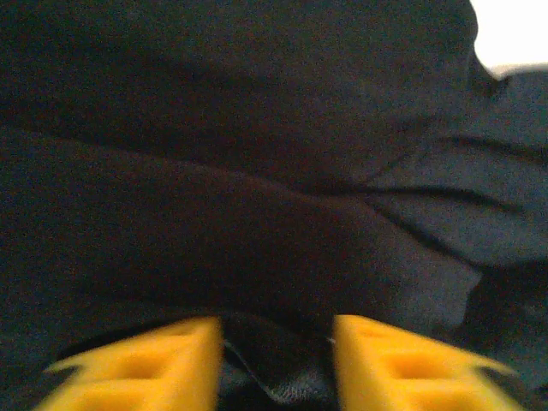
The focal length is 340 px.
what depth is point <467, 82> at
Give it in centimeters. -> 13.5cm
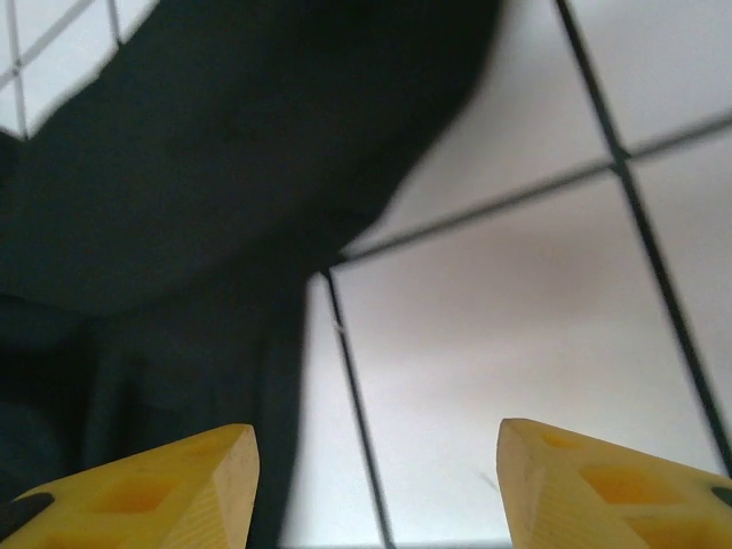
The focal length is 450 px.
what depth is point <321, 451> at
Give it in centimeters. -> 16.5cm
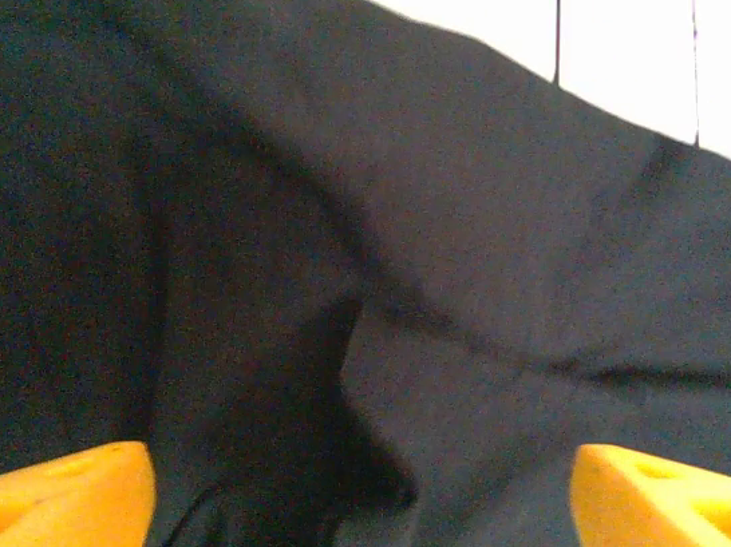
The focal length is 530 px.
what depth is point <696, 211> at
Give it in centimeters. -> 27.0cm
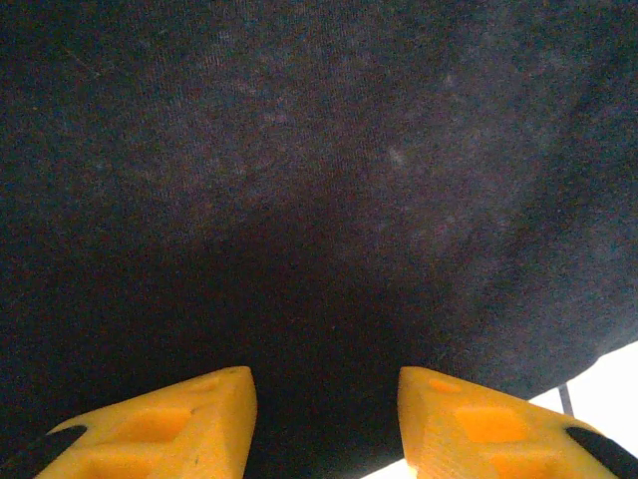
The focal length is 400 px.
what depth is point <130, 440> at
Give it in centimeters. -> 6.3cm
